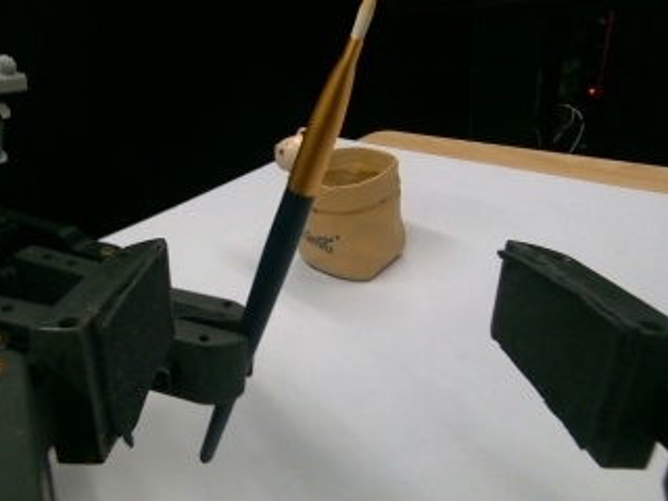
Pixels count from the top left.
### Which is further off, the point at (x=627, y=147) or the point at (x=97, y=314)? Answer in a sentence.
Between the point at (x=627, y=147) and the point at (x=97, y=314), the one lying at greater depth is the point at (x=627, y=147).

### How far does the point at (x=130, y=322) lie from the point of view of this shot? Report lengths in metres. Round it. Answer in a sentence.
The camera sees the point at (x=130, y=322) at a depth of 0.07 m.

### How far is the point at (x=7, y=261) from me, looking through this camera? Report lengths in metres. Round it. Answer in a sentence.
The z-distance from the camera to the point at (x=7, y=261) is 0.15 m.

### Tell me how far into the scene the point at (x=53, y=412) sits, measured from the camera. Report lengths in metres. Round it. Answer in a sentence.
In camera coordinates, the point at (x=53, y=412) has a depth of 0.06 m.

